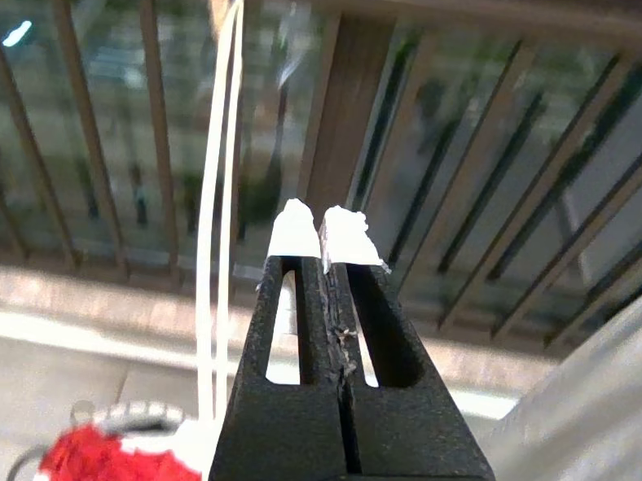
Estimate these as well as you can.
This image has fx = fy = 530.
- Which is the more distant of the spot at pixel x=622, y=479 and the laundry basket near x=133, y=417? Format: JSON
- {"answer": "laundry basket near x=133, y=417"}
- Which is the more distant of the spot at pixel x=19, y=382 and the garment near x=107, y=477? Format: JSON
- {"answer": "spot at pixel x=19, y=382"}
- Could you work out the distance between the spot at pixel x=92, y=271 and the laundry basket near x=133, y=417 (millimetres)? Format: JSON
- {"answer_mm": 378}
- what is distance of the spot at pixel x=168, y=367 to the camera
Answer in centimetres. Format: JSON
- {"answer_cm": 140.9}
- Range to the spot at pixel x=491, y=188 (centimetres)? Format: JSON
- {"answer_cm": 93.1}
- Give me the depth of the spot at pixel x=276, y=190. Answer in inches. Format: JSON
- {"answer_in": 39.7}
